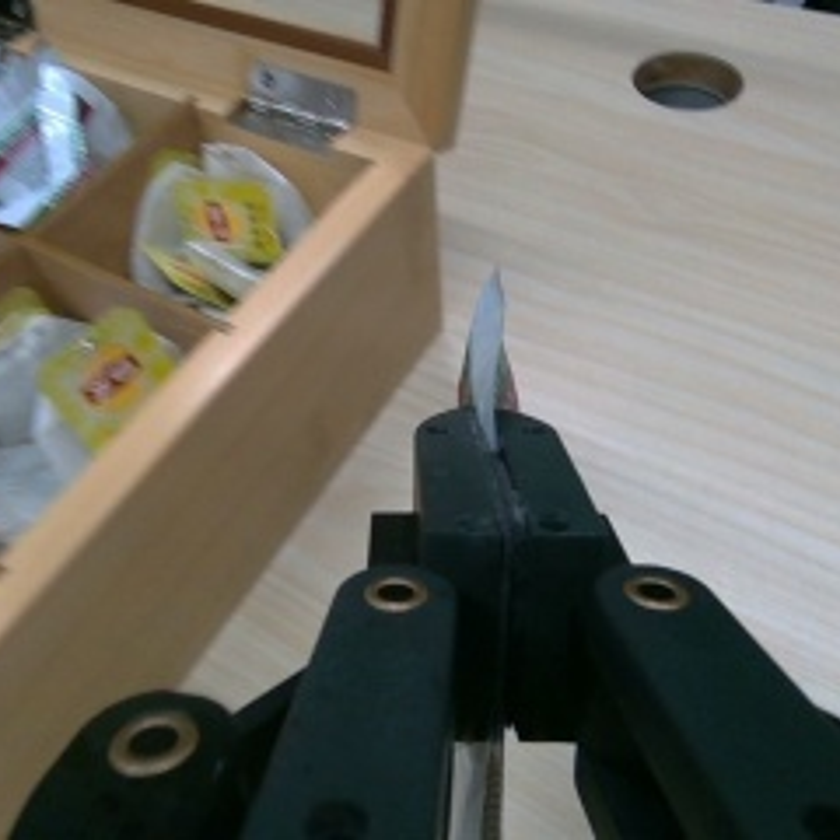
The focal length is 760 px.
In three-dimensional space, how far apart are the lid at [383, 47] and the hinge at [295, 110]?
3.4 centimetres.
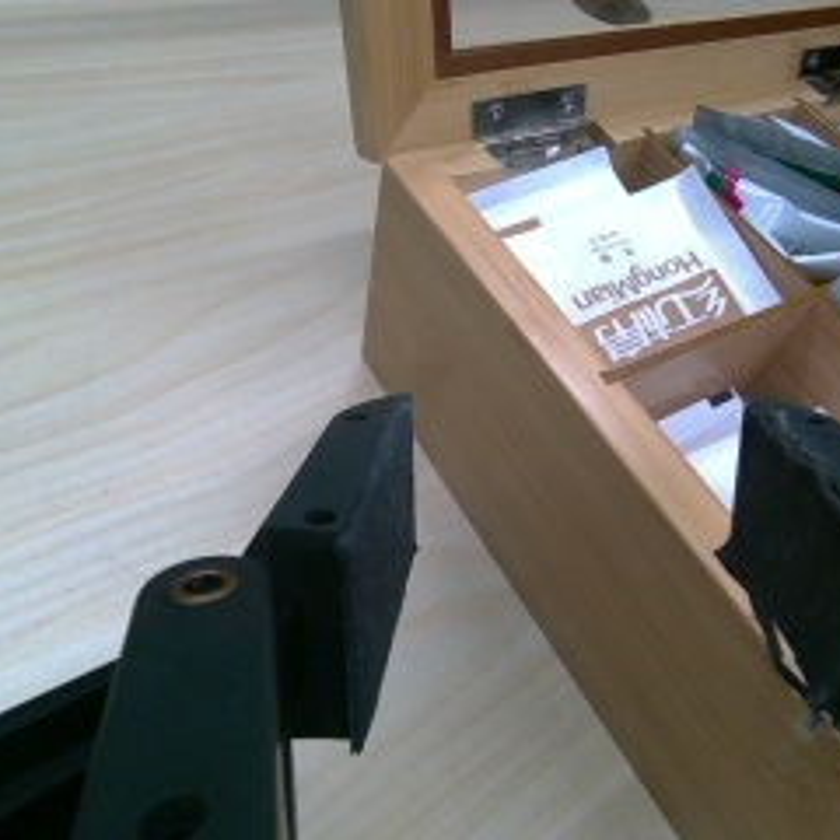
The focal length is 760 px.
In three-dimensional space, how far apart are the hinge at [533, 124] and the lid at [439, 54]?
3.4 centimetres.
